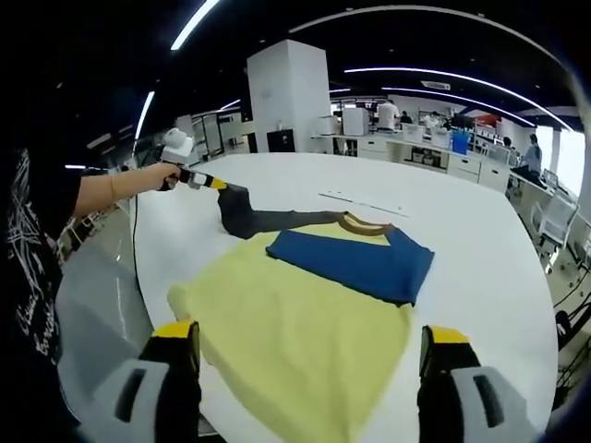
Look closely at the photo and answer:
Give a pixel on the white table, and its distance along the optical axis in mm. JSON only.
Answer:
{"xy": [462, 231], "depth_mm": 378}

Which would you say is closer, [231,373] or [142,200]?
[231,373]

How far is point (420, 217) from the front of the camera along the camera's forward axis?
447 millimetres

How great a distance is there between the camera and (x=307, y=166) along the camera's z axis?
94.9 cm

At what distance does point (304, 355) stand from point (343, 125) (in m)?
2.615

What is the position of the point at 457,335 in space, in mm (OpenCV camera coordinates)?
(83, 55, 72)

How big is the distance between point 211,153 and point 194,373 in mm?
6705

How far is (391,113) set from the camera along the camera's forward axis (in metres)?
3.279

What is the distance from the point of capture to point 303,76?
2251mm

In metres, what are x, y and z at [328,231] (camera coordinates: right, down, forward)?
(0.048, -0.010, 0.422)

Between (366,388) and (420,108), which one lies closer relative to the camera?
(366,388)

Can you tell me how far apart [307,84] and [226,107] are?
4.005 metres

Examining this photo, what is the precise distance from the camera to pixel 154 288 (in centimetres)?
30.5

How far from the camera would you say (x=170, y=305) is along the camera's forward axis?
0.271 meters

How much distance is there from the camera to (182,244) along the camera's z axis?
0.440 metres

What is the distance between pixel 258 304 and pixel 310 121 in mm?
3072

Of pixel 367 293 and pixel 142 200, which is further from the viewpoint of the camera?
pixel 142 200

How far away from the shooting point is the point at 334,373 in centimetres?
17.9
